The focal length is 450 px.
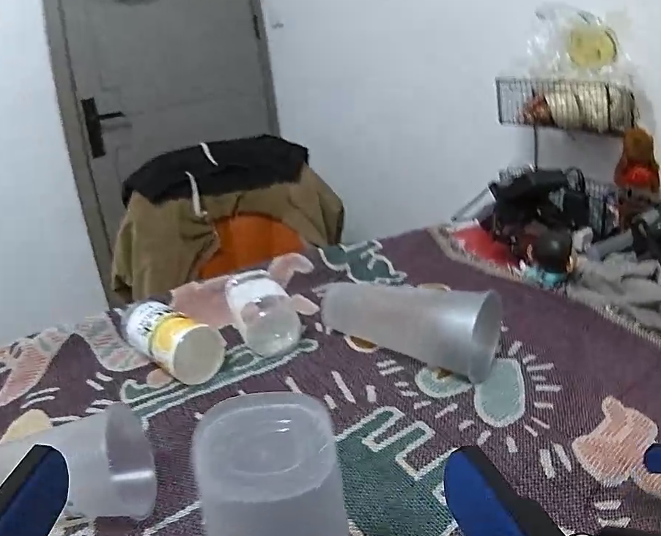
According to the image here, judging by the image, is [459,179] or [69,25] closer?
[459,179]

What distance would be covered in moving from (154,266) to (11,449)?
2.739 feet

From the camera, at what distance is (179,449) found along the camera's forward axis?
13.42 inches

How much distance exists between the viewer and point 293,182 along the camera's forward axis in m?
1.152

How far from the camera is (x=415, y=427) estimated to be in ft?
1.170

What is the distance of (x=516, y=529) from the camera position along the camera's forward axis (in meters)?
0.074

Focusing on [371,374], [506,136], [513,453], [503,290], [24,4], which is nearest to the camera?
[513,453]

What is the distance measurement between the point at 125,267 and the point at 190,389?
741 mm

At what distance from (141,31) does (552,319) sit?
5.513ft

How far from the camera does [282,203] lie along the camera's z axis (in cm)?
115.4

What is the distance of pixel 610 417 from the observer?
1.096 ft

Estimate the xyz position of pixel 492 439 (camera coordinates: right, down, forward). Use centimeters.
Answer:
(13.7, 13.4, 33.3)

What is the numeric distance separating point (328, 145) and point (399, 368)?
4.375 feet

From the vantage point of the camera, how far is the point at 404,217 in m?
1.412

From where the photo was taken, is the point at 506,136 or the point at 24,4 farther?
the point at 24,4

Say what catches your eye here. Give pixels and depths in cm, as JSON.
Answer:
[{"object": "grey cloth", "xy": [637, 294], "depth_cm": 47.5}, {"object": "frosted plastic cup", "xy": [275, 529], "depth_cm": 13.7}, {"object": "table", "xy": [616, 365], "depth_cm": 40.0}]

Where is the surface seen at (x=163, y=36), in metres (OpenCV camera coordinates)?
(-0.609, -0.928, 1.518)

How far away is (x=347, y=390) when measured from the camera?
41.1 cm
